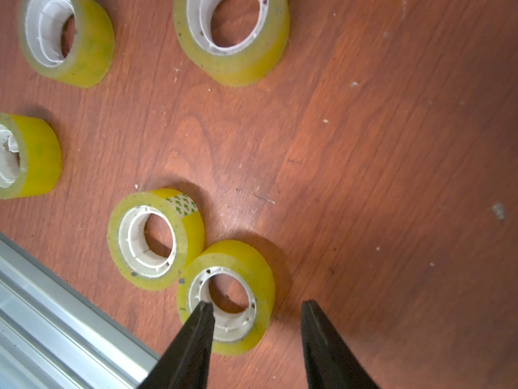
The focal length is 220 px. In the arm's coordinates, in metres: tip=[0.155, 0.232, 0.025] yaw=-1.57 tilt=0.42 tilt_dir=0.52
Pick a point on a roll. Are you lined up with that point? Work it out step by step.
Roll: at (233, 258)
Where the gripper would land: (264, 311)
Offset right in the picture ≈ -0.015 m
Offset up in the picture ≈ 0.023 m
Picture right, in the arm's axes = (cos(yaw), sin(yaw)) = (cos(-1.57), sin(-1.57)) = (0.001, -1.000)
Picture up, in the arm's axes = (-sin(yaw), cos(yaw)) = (1.000, 0.001)
Move = offset right × picture right + offset up × picture up = -0.015 × (0.001, -1.000) + 0.023 × (1.000, 0.001) = (0.023, 0.015) m
New position = tip + move = (0.155, 0.232) + (0.023, 0.015) = (0.178, 0.247) m
Length of the move = √(0.023² + 0.015²) = 0.027 m
Lined up (within 0.02 m)? 0.027 ≥ 0.02, so no
